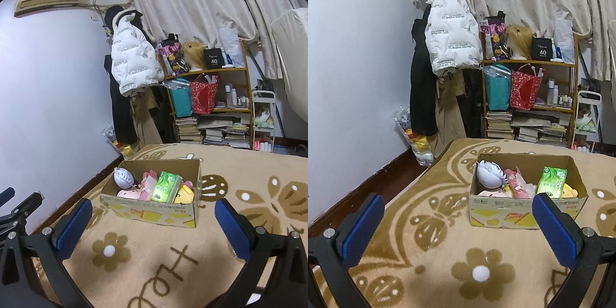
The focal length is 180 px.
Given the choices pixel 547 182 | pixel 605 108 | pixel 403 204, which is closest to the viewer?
pixel 547 182

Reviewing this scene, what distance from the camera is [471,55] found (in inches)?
34.87

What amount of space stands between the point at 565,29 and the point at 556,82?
1.496 ft

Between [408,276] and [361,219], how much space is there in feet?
0.949

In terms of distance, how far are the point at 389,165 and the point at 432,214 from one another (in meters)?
1.002

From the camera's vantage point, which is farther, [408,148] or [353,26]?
[408,148]

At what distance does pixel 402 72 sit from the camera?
1208 mm

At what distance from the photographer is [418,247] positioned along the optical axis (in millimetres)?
349

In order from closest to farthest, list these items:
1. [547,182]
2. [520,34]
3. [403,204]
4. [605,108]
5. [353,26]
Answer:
1. [547,182]
2. [403,204]
3. [353,26]
4. [520,34]
5. [605,108]

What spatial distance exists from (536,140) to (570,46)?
759mm

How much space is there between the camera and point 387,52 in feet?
3.412

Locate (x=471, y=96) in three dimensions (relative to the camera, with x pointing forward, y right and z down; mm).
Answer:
(1352, 74, -460)

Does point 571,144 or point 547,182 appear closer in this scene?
point 547,182

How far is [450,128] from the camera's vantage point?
1.333 meters

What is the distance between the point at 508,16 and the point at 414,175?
1.485 m

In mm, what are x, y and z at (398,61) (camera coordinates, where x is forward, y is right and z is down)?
(1146, -485, -696)

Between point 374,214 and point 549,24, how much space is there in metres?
1.451

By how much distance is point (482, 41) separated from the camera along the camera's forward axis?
40.81 inches

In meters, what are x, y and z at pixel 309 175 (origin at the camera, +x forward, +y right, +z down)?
(0.734, -0.875, 0.142)

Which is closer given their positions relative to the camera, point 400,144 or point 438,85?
point 438,85

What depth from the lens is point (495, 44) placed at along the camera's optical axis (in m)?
1.023

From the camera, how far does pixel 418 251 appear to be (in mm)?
341

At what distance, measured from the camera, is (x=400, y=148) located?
1.395m
